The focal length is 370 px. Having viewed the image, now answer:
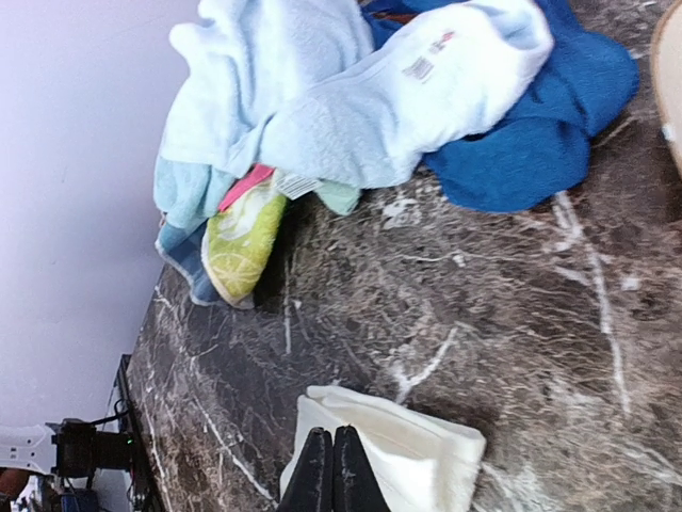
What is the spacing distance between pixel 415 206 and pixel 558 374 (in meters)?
0.142

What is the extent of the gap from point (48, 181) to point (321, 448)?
2.006ft

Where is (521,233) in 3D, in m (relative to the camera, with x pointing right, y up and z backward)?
(0.105, 0.013, -0.182)

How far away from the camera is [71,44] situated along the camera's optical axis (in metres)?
0.398

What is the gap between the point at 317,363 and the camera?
264 mm

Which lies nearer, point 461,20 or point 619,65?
point 619,65

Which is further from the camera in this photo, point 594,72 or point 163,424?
point 163,424

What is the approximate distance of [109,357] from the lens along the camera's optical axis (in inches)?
24.32

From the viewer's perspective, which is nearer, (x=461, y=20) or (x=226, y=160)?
(x=461, y=20)

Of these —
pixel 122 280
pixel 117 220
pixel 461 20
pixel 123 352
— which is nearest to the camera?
pixel 461 20

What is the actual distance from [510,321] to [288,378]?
0.178 meters

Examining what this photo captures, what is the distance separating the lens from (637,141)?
0.463 ft

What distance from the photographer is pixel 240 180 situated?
328mm

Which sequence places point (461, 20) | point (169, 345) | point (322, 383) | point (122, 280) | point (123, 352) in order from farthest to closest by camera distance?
point (123, 352)
point (122, 280)
point (169, 345)
point (322, 383)
point (461, 20)

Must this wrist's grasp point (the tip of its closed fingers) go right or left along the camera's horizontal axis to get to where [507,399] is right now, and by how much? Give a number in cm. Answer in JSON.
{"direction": "right", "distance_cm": 9.0}

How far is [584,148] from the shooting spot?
0.493 ft

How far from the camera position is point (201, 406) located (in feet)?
1.195

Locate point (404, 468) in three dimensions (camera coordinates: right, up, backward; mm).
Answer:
(34, -99, -149)

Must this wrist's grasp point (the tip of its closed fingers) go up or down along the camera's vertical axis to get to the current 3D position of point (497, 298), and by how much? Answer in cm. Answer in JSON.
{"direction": "up", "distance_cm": 3.0}

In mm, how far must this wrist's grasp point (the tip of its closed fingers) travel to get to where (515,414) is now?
115

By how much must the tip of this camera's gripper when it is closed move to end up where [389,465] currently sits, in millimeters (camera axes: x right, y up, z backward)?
(27, -47, -60)

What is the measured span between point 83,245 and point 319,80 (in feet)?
1.728

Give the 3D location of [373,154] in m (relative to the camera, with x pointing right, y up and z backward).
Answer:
(0.027, 0.064, -0.221)

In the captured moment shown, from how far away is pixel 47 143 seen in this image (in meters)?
0.435

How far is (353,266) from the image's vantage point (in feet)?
0.874

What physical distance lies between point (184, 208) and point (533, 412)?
34.6 centimetres

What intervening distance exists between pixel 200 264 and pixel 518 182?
0.358 m
